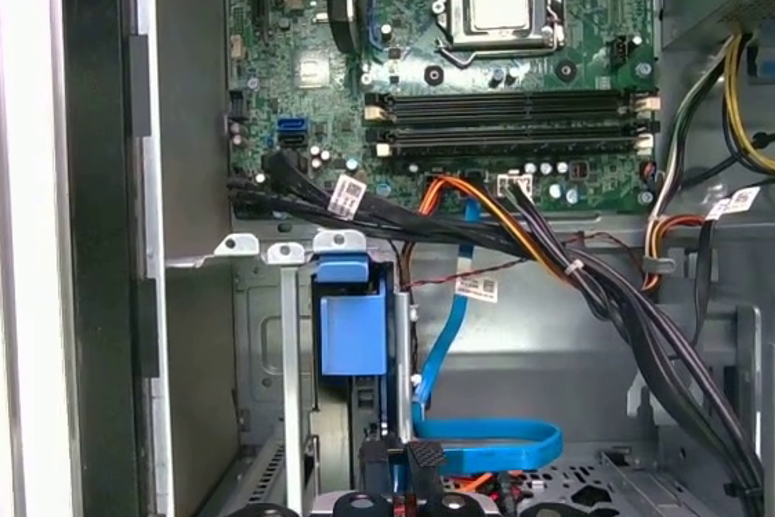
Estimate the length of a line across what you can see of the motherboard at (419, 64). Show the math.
Actual size ≈ 24.3 cm
Endpoints: (231, 64), (654, 64)
Size in the image = 654 - 231 = 423 px
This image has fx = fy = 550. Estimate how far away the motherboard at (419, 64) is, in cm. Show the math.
Distance from the camera = focal length · actual size / size in the image = 550 · 24.3 / 423 = 31.6 cm
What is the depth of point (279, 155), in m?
0.27
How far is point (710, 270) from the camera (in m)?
0.25
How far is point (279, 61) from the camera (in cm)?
32.1
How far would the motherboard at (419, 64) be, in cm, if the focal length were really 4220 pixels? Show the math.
Distance from the camera = focal length · actual size / size in the image = 4220 · 24.3 / 423 = 242.4 cm
